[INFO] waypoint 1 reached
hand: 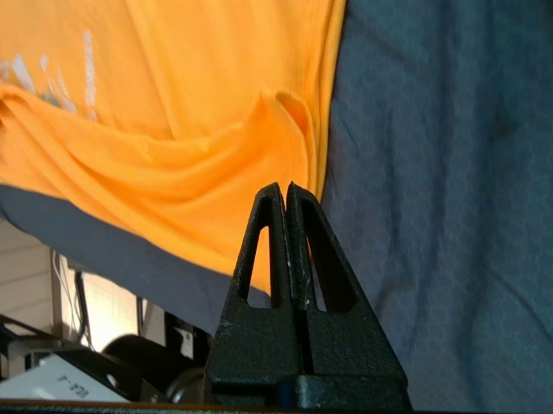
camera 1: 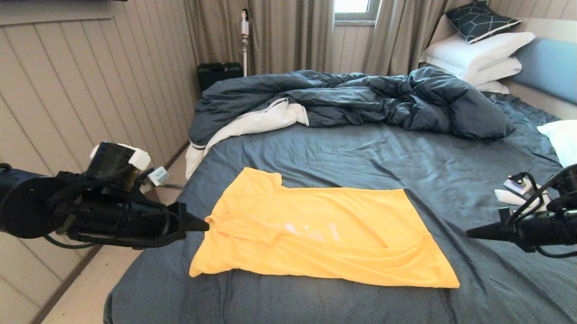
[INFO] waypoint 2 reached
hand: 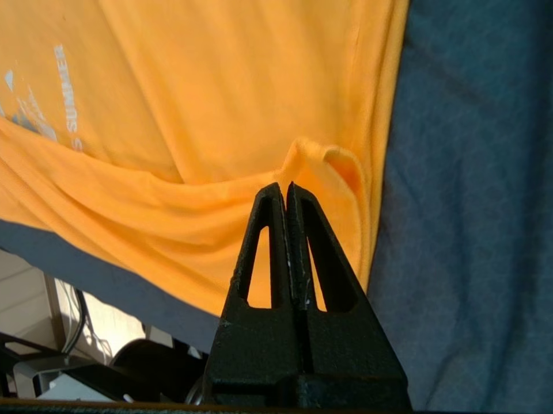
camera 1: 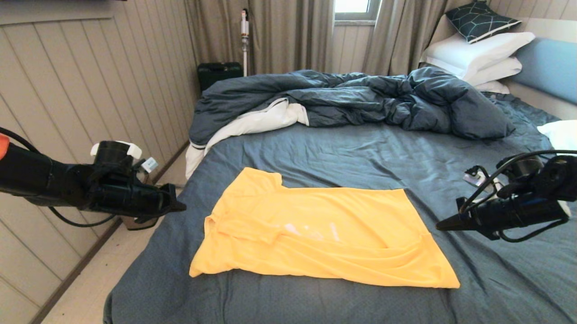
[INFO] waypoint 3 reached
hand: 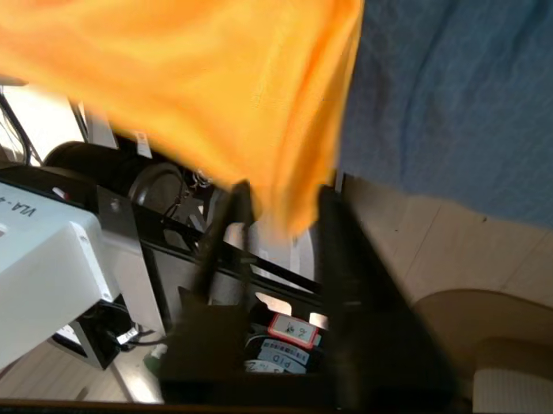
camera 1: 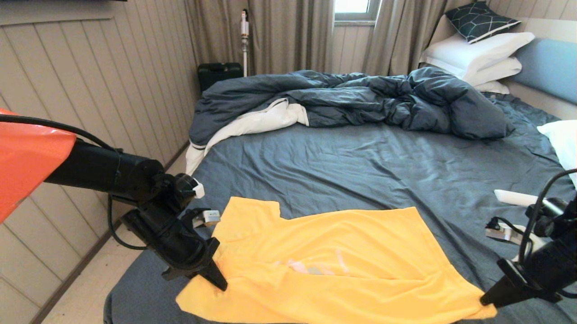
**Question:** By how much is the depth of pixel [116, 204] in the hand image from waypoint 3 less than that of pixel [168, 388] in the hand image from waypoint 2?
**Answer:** 11.8 cm.

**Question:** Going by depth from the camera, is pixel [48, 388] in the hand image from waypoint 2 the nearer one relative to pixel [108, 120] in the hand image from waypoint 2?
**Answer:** No.

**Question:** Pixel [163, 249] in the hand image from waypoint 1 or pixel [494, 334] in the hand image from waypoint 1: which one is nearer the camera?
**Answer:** Pixel [494, 334] in the hand image from waypoint 1.

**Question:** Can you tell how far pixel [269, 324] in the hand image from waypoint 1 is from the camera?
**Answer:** 7.8 cm.

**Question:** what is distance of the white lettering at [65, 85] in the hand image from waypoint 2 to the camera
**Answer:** 26.2 cm.

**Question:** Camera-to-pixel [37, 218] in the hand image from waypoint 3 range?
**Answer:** 37.4 cm.

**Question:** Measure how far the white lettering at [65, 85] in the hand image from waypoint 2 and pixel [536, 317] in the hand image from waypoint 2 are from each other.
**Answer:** 31.1 cm.

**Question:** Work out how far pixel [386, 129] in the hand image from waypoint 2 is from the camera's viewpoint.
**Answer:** 15.7 cm.

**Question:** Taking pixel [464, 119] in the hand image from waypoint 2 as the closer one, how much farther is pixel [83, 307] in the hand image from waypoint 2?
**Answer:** 123.9 cm.

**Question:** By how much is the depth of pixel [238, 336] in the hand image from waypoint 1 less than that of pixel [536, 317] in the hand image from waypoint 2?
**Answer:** 8.3 cm.

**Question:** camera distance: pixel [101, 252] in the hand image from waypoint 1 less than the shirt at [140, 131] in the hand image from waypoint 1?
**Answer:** No.

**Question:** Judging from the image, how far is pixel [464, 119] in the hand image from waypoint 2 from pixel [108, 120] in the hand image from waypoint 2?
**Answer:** 21.5 cm.

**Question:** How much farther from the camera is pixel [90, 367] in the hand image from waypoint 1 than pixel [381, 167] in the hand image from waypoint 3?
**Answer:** 31.5 cm.

